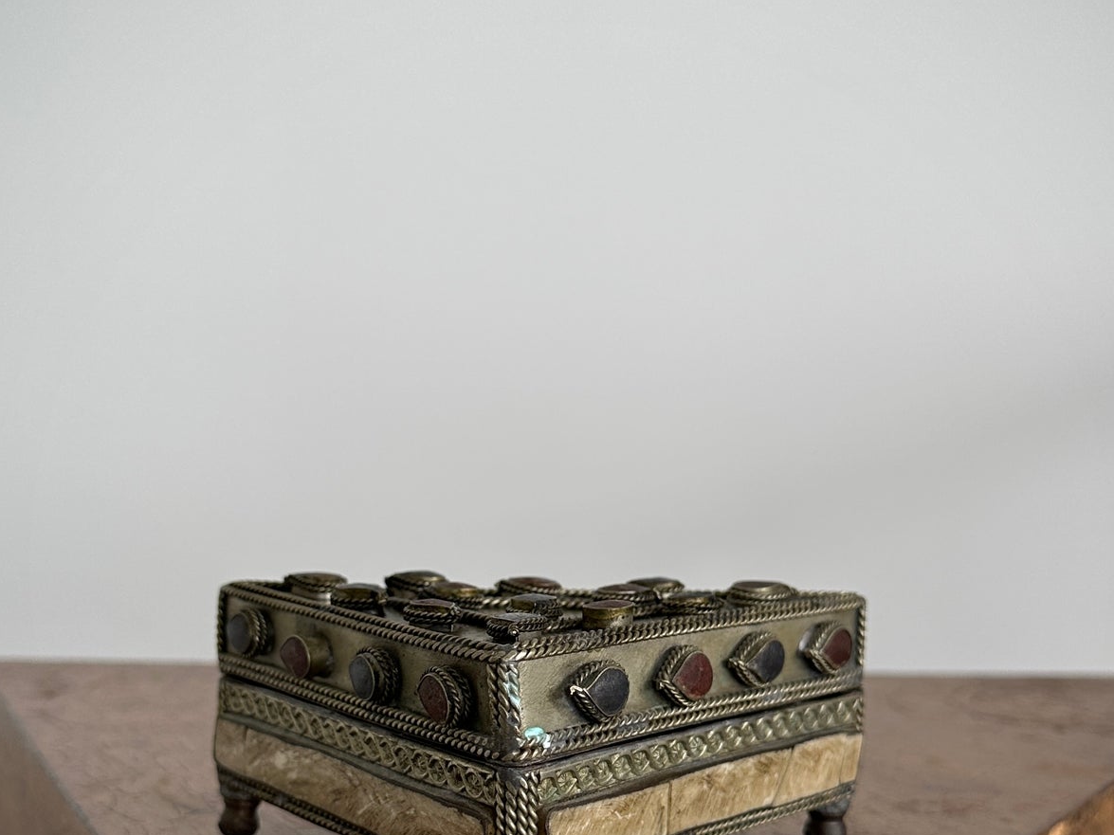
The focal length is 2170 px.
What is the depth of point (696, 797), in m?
0.457
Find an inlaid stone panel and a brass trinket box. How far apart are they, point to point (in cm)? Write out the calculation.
Inlaid stone panel: at (698, 801), depth ≈ 45.8 cm
Brass trinket box: at (533, 720), depth ≈ 42.3 cm
Difference across the image ≈ 3.9 cm
Depth difference = 45.8 - 42.3 = 3.5 cm
Straight-line distance = √(difference across the image² + depth difference²) = √(3.9² + 3.5²) = 5.2 cm
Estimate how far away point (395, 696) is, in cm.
44.7
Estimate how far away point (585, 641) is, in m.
0.430
